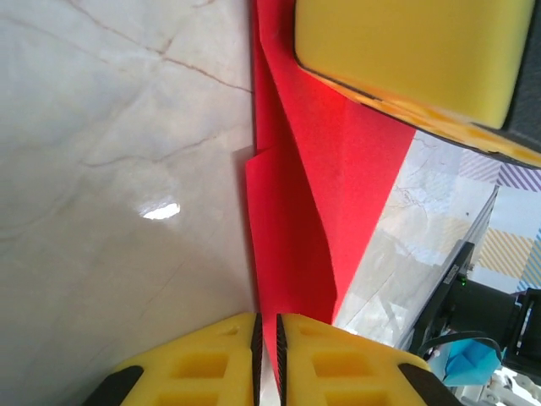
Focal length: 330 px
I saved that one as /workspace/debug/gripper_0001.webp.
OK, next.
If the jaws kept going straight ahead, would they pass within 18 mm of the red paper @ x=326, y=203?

no

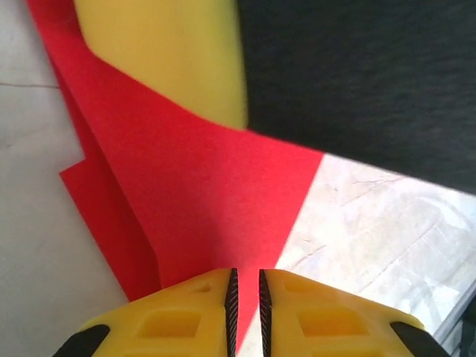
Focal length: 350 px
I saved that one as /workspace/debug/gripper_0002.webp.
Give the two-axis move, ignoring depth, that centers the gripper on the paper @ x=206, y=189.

11 mm to the left, then 24 mm up

